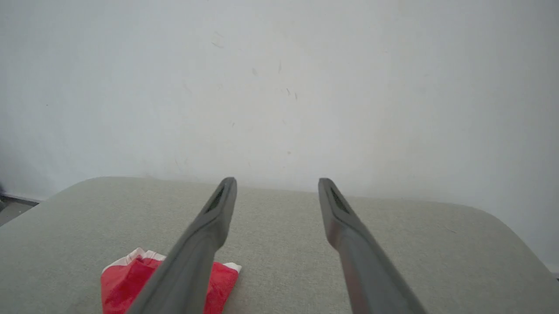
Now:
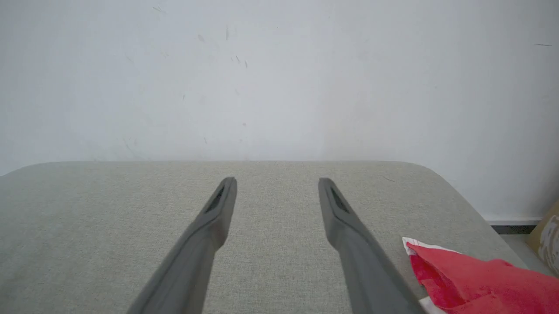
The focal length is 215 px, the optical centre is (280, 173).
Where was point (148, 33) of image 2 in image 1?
[209, 65]
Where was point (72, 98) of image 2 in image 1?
[139, 120]
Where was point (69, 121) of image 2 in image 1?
[135, 140]
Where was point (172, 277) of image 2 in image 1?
on the gripper
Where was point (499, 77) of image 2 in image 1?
out of view
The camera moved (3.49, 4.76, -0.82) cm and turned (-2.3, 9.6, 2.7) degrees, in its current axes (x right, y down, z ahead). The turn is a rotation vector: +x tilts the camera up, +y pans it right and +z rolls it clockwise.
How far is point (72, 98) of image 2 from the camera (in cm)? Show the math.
Match in image 1: (139, 120)
Lens distortion: too large to triangulate
Estimated depth ≈ 60.3 cm
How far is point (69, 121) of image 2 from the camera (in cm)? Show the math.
Match in image 1: (135, 140)
Lens distortion: too large to triangulate
Estimated depth ≈ 64.7 cm
